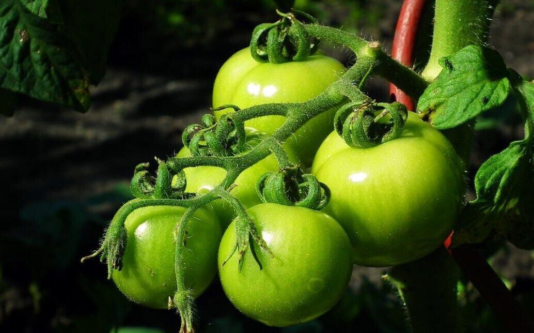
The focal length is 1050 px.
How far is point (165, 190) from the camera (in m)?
0.45
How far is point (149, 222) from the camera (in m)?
0.45
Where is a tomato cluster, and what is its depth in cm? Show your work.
Location: (299, 238)
Edges: (112, 275), (454, 153)
Size in pixels = √((454 − 112)² + (275 − 153)²) = 363 px
True size ≈ 16.0 cm
Depth = focal length × true size ÷ size in pixels = 1050 × 16.0 ÷ 363 = 46.3 cm
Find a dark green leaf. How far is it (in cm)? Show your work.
Location: (466, 86)
Edges: (430, 114), (501, 59)
Size in pixels = √((501 − 430)² + (114 − 59)²) = 90 px
True size ≈ 4.1 cm
Depth = focal length × true size ÷ size in pixels = 1050 × 4.1 ÷ 90 = 47.8 cm
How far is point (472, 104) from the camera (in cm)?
47.4
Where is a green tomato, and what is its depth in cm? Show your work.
Location: (393, 192)
Edges: (331, 197), (464, 189)
Size in pixels = √((464 − 331)² + (197 − 189)²) = 133 px
True size ≈ 5.9 cm
Depth = focal length × true size ÷ size in pixels = 1050 × 5.9 ÷ 133 = 46.6 cm
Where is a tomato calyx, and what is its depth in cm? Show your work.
Location: (242, 231)
Edges: (229, 188), (260, 269)
Size in pixels = √((260 − 229)² + (269 − 188)²) = 87 px
True size ≈ 3.6 cm
Depth = focal length × true size ÷ size in pixels = 1050 × 3.6 ÷ 87 = 43.4 cm
